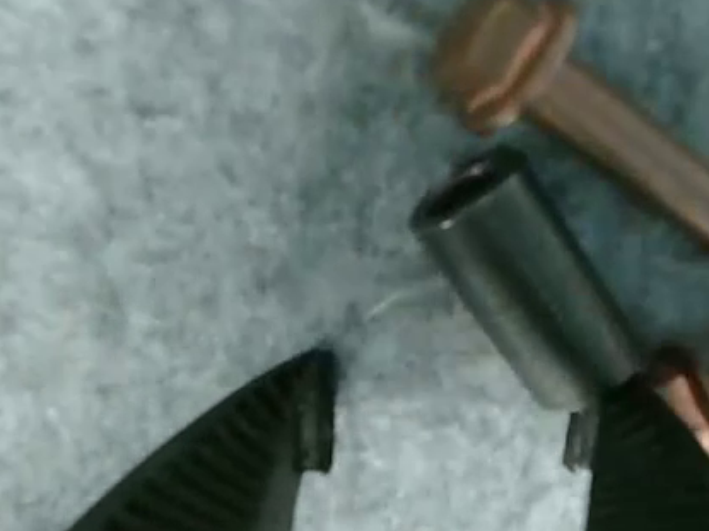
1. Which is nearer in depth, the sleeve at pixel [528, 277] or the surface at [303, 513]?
the sleeve at pixel [528, 277]
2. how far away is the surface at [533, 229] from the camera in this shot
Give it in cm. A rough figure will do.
approx. 11 centimeters
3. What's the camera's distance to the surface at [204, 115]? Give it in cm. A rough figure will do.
approx. 11 centimeters
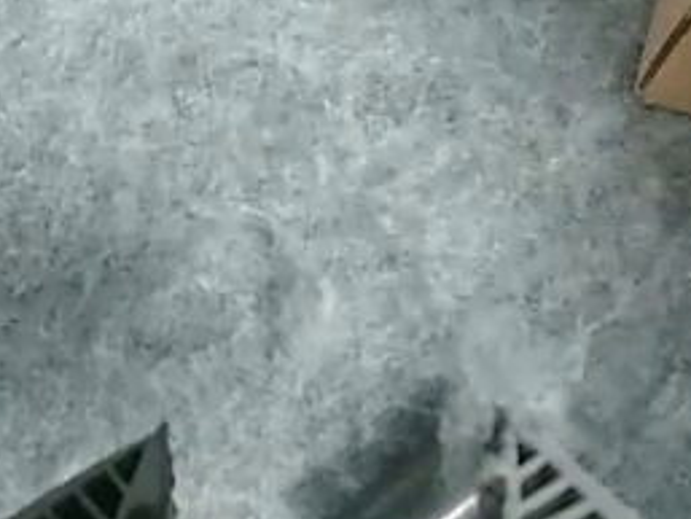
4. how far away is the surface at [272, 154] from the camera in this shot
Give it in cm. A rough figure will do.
approx. 21 centimeters
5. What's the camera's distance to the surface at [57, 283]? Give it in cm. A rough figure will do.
approx. 20 centimeters
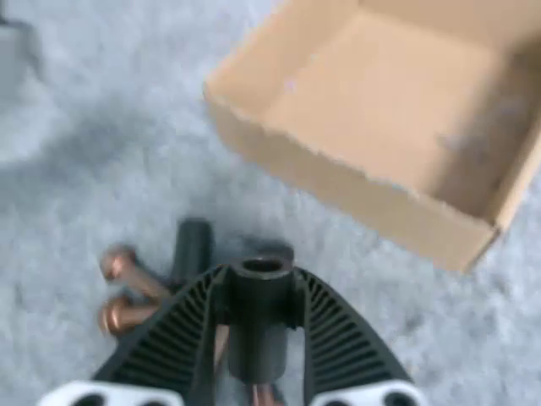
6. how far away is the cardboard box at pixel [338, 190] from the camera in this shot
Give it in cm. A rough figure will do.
approx. 19 centimeters
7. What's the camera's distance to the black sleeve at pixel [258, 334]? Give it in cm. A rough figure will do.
approx. 11 centimeters
